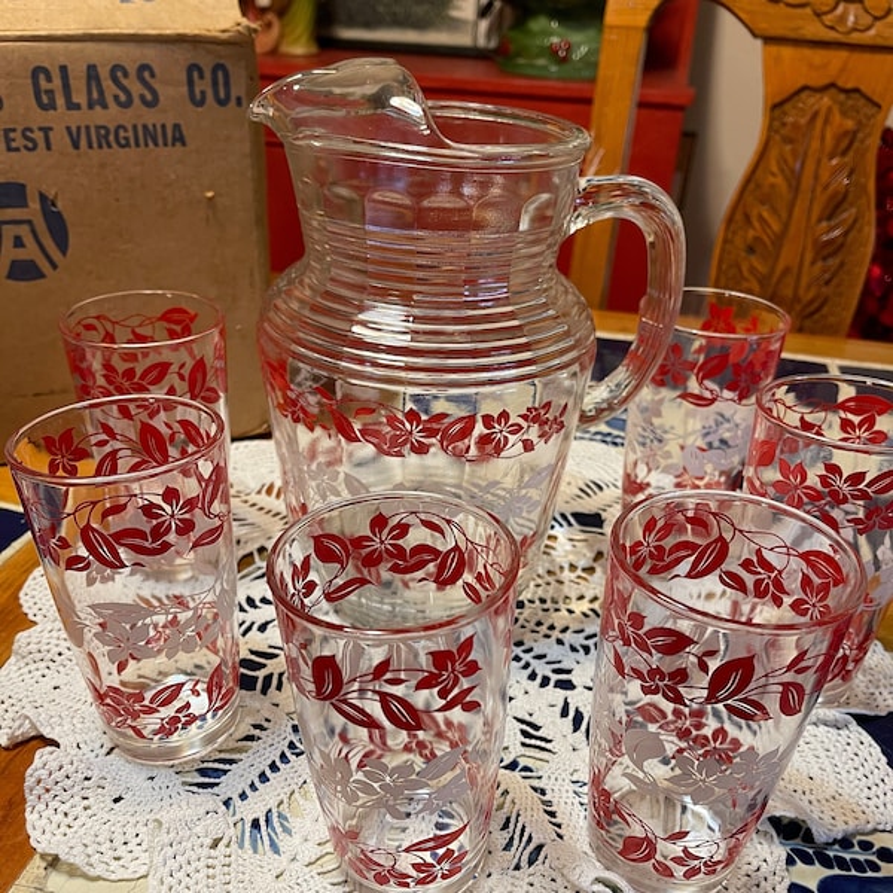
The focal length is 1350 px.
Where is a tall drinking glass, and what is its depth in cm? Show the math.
Pixel: (706, 677)
Edge pixels: (646, 892), (756, 496)
Apparent span = √((756 − 646)² + (892 − 496)²) = 411 px
True span ≈ 13.4 cm
Distance from the camera = focal length × true span / apparent span = 1350 × 13.4 / 411 = 44.0 cm
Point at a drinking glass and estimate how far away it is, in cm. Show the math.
Pixel: (399, 677)
Edge pixels: (387, 493), (414, 889)
Apparent span = √((414 − 387)² + (889 − 493)²) = 397 px
True span ≈ 12.9 cm
Distance from the camera = focal length × true span / apparent span = 1350 × 12.9 / 397 = 43.9 cm
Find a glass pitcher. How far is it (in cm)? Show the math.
Pixel: (442, 296)
Edge pixels: (402, 69), (527, 564)
Apparent span = √((527 − 402)² + (564 − 69)²) = 511 px
True span ≈ 19.5 cm
Distance from the camera = focal length × true span / apparent span = 1350 × 19.5 / 511 = 51.5 cm
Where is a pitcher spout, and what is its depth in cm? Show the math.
Pixel: (349, 106)
Edge pixels: (252, 101), (427, 109)
Apparent span = √((427 − 252)² + (109 − 101)²) = 175 px
True span ≈ 6.7 cm
Distance from the camera = focal length × true span / apparent span = 1350 × 6.7 / 175 = 51.7 cm
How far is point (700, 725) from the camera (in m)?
0.431
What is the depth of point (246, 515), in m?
0.621
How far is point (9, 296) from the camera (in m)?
0.656
